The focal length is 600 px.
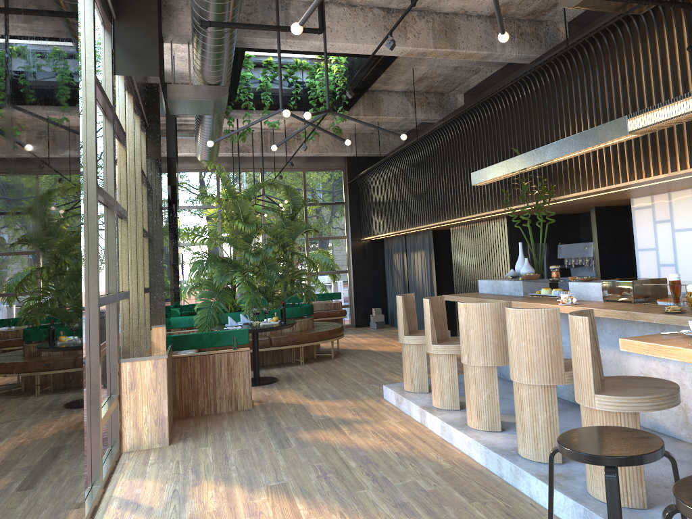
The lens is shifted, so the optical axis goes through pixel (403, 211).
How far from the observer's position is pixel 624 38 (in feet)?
17.6

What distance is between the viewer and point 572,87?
6.22 metres

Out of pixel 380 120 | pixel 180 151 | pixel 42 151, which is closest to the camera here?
pixel 42 151

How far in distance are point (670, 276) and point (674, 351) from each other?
1628mm

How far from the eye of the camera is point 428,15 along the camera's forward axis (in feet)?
23.7

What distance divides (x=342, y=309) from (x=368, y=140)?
3889 mm

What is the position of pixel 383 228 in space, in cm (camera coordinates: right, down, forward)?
(-41, 35, 1259)

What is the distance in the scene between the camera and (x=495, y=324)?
179 inches

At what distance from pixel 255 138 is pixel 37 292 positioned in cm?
1220

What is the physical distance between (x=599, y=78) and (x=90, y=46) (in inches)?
172

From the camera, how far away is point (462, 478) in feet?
13.2

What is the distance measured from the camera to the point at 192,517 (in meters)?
3.63

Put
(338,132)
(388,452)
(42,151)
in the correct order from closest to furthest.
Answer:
(42,151), (388,452), (338,132)

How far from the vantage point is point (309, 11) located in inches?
112

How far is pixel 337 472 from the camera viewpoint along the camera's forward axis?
4.28 meters

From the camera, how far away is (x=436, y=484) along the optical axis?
3939mm

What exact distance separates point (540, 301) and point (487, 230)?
393 cm

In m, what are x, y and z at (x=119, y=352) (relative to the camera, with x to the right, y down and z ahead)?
(-2.43, 1.21, 5.14)

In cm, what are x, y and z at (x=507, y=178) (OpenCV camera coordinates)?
(130, -41, 748)

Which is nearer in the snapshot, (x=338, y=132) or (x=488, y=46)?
(x=488, y=46)

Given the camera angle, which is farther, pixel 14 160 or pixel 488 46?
pixel 488 46

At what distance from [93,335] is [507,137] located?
514cm

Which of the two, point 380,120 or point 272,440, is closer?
point 272,440
